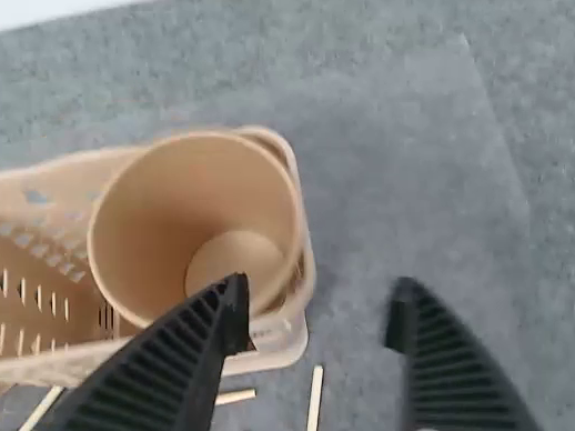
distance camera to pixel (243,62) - 0.390 metres
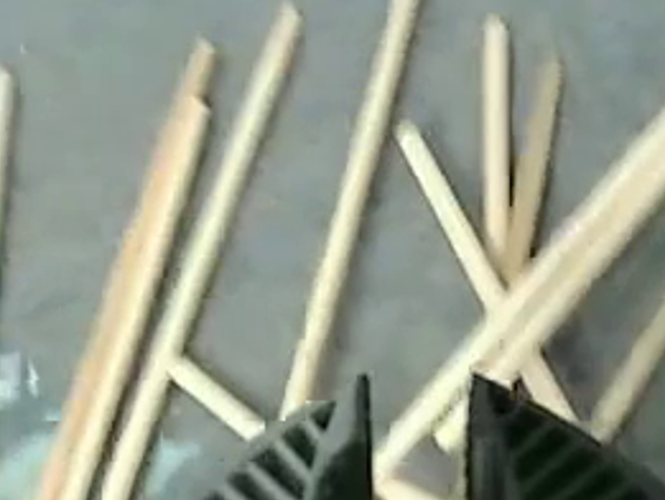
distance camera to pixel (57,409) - 0.283 metres
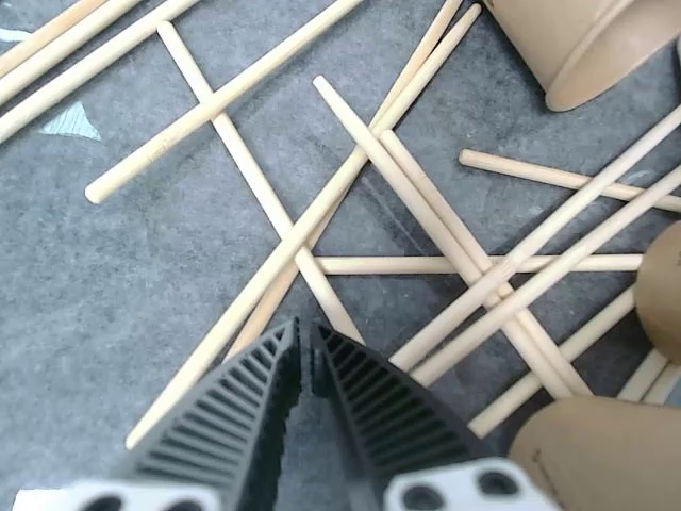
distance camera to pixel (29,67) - 0.155 metres
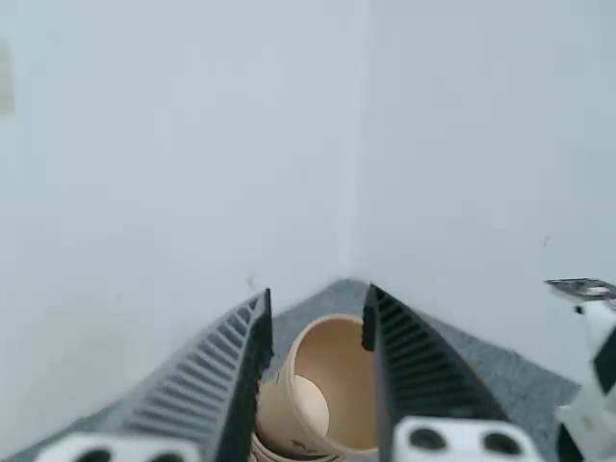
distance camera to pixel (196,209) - 0.510 metres
